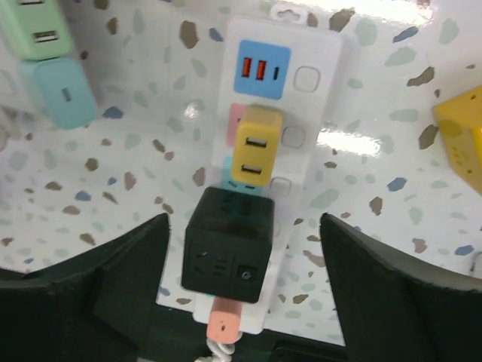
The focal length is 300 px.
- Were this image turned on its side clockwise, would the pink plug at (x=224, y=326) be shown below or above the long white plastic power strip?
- Above.
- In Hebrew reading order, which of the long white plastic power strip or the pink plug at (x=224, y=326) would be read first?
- The long white plastic power strip.
